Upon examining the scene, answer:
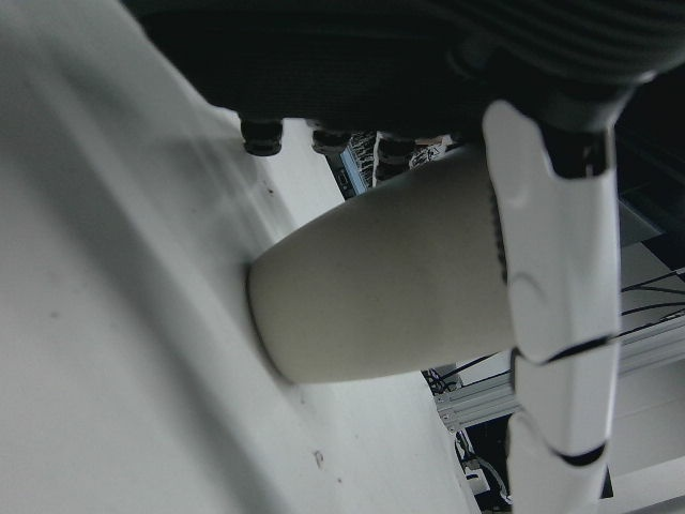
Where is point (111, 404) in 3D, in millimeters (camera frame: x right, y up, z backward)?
(-44, -28, -93)

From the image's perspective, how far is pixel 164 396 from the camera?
110mm

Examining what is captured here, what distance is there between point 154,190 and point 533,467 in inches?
4.87

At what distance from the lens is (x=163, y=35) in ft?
0.266

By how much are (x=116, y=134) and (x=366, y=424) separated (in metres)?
0.220

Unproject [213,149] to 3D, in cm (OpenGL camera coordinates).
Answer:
(-5.4, 4.3, -20.3)

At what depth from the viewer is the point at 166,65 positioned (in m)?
0.187

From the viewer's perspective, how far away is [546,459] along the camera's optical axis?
114 mm

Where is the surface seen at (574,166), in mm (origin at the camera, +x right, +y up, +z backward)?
(35, 13, -74)

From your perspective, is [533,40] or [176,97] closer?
[533,40]

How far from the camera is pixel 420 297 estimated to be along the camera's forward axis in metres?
0.154

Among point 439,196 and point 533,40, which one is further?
point 439,196

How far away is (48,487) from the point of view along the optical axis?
0.074 m

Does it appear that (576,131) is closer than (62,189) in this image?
Yes

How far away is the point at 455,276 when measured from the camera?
150 millimetres

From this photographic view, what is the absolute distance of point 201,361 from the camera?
0.132 meters

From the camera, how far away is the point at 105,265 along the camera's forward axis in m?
0.107

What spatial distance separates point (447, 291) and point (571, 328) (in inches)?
2.65

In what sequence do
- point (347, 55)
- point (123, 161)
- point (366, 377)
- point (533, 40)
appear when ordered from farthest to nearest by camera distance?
point (366, 377) → point (123, 161) → point (347, 55) → point (533, 40)

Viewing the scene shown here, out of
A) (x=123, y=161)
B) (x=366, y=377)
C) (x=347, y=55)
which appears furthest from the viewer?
(x=366, y=377)

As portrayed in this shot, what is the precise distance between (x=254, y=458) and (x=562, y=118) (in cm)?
11.8

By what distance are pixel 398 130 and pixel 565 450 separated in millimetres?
75

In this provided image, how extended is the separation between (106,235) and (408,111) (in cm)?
7.2
